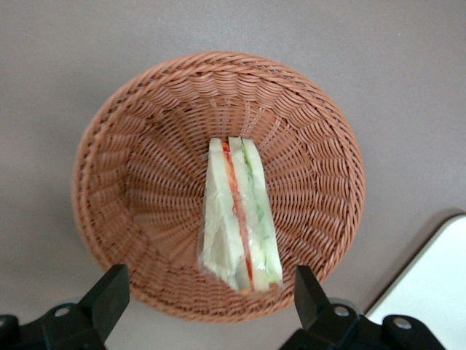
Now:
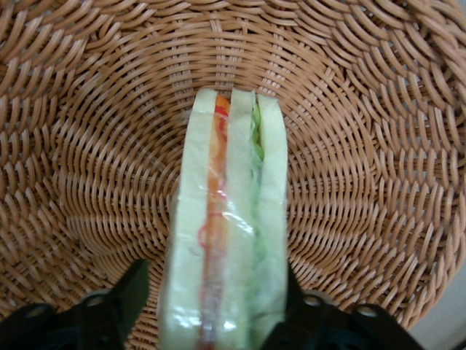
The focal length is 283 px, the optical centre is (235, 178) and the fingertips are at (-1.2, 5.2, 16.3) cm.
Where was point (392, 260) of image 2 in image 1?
[327, 223]
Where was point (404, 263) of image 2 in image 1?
[333, 223]
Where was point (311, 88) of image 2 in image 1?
[268, 131]
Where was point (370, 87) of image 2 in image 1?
[300, 128]
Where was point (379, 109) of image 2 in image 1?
[307, 138]
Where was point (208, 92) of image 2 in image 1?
[216, 140]
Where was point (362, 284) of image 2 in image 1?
[314, 240]
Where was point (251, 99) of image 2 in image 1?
[239, 141]
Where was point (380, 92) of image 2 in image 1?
[305, 130]
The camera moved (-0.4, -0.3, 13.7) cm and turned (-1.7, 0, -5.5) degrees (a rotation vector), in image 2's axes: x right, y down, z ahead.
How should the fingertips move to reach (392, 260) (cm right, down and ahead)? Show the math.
Match in image 1: (327, 223)
Lens distortion: small
With the camera's turn undone = (327, 223) rotated by (1.7, 0, 5.5) degrees = (322, 223)
Parallax in x = 322 - 392 = -70 px
Pixels from centre = 322 - 235 = 87 px
Depth = (focal length * move right - pixels from centre * move ahead) / parallax = (283 * (-0.4) - 87 * 13.7) / (-70) = (-113.2 - 1191.9) / (-70) = -1305.1 / (-70) = 18.6 cm
Right of the camera = (x - centre x) * depth / focal length = (392 - 235) * 18.6 / 283 = 10.3 cm
Down from the camera = (y - centre y) * depth / focal length = (260 - 178) * 18.6 / 283 = 5.4 cm
From the fingertips = (right, down, depth) - fingertips = (10.3, 5.4, 18.6) - (-1.2, 5.2, 16.3) = (11.5, 0.2, 2.3) cm
If I closed now, would that point be between the fingertips? no
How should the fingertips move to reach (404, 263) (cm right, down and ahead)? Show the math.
Match in image 1: (333, 223)
Lens distortion: small
With the camera's turn undone = (333, 223) rotated by (1.7, 0, 5.5) degrees = (328, 224)
Parallax in x = 328 - 404 = -76 px
Pixels from centre = 328 - 235 = 93 px
Depth = (focal length * move right - pixels from centre * move ahead) / parallax = (283 * (-0.4) - 93 * 13.7) / (-76) = (-113.2 - 1274.1) / (-76) = -1387.3 / (-76) = 18.3 cm
Right of the camera = (x - centre x) * depth / focal length = (404 - 235) * 18.3 / 283 = 10.9 cm
Down from the camera = (y - centre y) * depth / focal length = (263 - 178) * 18.3 / 283 = 5.5 cm
From the fingertips = (right, down, depth) - fingertips = (10.9, 5.5, 18.3) - (-1.2, 5.2, 16.3) = (12.1, 0.3, 2.0) cm
If I closed now, would that point be between the fingertips? no
